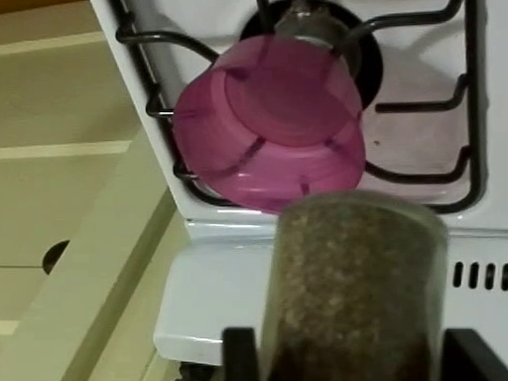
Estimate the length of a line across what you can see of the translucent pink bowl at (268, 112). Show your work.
Physical size ≈ 11.8 cm
Edges: (179, 151), (358, 95)
Size in pixels = sqrt((358 - 179)^2 + (151 - 95)^2) = 188 px
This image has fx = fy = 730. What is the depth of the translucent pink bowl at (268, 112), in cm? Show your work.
Distance = focal length * physical size / size in pixels = 730 * 11.8 / 188 = 45.8 cm
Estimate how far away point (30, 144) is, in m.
1.28
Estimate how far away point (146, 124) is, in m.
0.56
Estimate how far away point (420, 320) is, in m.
0.15
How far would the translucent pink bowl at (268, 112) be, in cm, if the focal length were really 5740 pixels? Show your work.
Distance = focal length * physical size / size in pixels = 5740 * 11.8 / 188 = 360.3 cm
